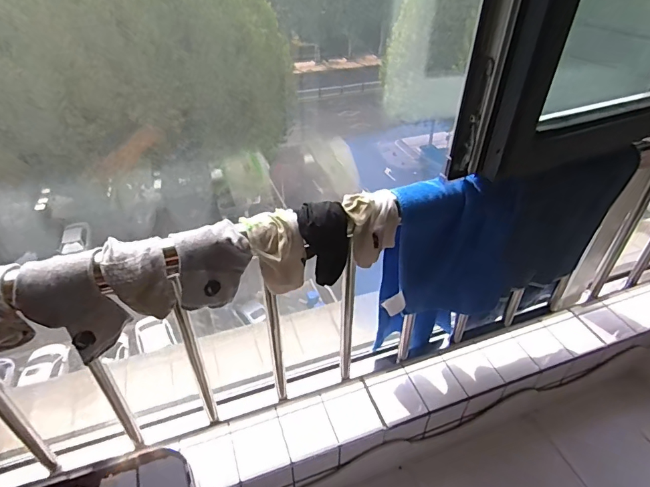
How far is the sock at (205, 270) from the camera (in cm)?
54.2
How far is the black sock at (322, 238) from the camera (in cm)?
59.7
